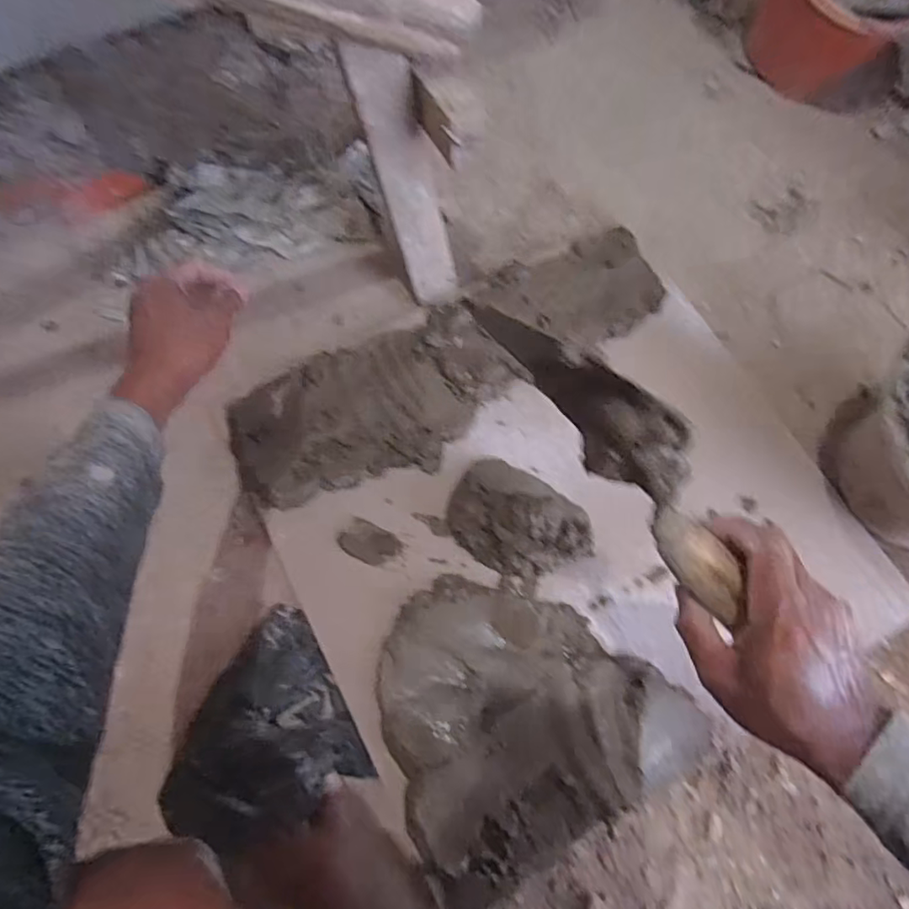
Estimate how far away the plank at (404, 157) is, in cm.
61.5
